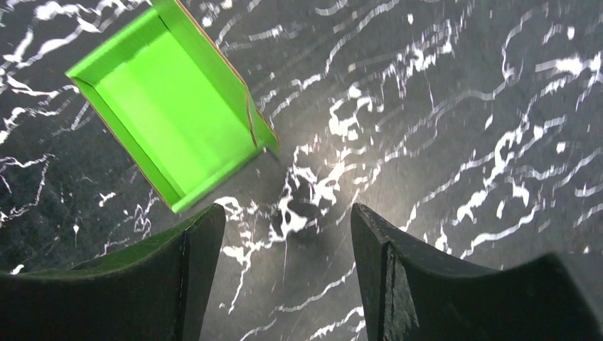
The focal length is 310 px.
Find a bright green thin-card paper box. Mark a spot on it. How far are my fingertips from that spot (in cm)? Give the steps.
Where the fingertips would meet: at (285, 210), depth ≈ 14.9 cm
Bright green thin-card paper box: at (160, 83), depth ≈ 24.3 cm
Forward = object depth - fingertip depth = 24.3 - 14.9 = 9.4 cm
Right of the fingertips ≈ -10.4 cm
Down from the fingertips ≈ -8.9 cm
Total distance = √(forward² + right² + down²) = √(9.4² + (-10.4)² + (-8.9)²) = 16.6 cm
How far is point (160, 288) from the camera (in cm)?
8.0
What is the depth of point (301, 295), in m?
0.242
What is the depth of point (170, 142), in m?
0.241
